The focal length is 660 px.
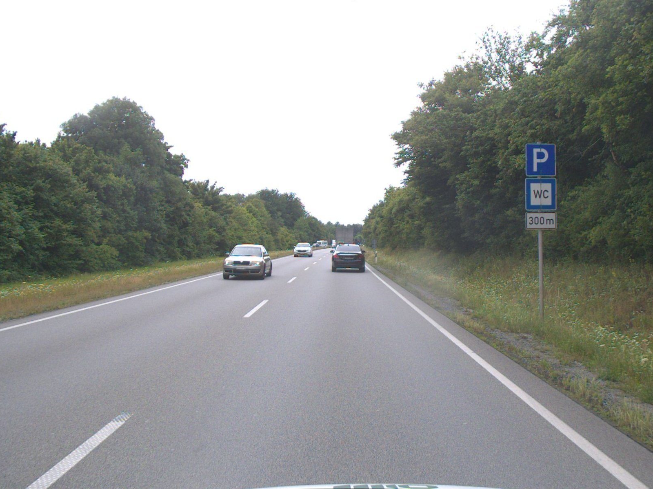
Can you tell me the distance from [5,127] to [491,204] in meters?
23.0

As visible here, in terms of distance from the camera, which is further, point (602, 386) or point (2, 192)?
point (2, 192)

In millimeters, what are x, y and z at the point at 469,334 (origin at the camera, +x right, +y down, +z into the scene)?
(2448, 1474, 11199)

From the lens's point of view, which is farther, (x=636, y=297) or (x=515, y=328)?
(x=636, y=297)

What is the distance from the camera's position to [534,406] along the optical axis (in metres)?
6.17

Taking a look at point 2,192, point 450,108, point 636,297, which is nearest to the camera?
point 636,297

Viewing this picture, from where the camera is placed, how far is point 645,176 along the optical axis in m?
15.1

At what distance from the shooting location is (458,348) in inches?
382

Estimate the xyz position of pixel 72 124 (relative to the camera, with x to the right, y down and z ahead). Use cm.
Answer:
(-2329, -1049, 6123)

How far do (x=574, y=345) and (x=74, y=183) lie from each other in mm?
36103

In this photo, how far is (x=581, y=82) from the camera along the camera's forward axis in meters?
14.7

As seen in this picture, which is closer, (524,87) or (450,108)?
(524,87)

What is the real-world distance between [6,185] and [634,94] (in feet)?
104

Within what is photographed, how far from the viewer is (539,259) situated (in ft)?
79.5

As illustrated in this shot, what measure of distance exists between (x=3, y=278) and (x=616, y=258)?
2641 cm

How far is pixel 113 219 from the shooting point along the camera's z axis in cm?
4578

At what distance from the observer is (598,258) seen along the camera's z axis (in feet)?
62.3

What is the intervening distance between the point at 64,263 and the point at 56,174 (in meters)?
4.97

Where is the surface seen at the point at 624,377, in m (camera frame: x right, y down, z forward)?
(3.58, 1.53, 7.80)

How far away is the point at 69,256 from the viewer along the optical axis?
136 feet

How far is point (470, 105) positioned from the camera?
32.6 metres

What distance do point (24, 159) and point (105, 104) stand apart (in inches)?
1158

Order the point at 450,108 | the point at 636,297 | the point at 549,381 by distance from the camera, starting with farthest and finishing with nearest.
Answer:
the point at 450,108
the point at 636,297
the point at 549,381
